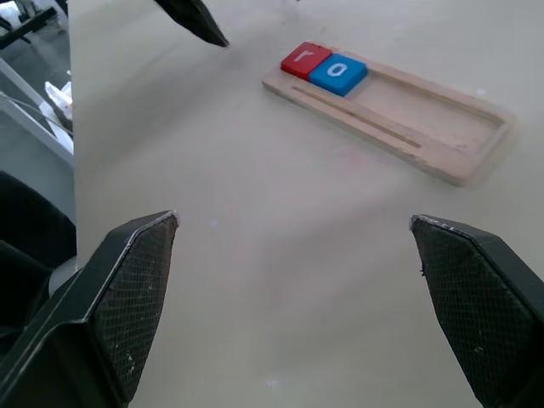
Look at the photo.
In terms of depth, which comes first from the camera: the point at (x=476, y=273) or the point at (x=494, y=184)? The closer one is the point at (x=476, y=273).
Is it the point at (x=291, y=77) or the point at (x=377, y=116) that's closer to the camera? That's the point at (x=377, y=116).
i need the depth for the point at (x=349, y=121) The point at (x=349, y=121) sits about 0.214 metres away.
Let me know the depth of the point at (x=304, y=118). Close to 0.236 metres.
